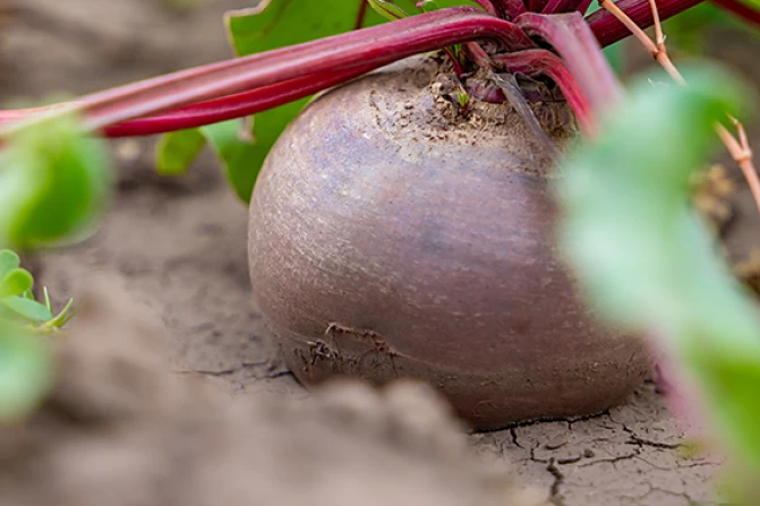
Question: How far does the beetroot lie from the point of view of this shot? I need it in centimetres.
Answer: 31.3

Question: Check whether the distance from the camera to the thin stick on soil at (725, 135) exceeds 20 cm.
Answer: Yep

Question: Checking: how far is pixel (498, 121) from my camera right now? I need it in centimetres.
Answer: 32.7

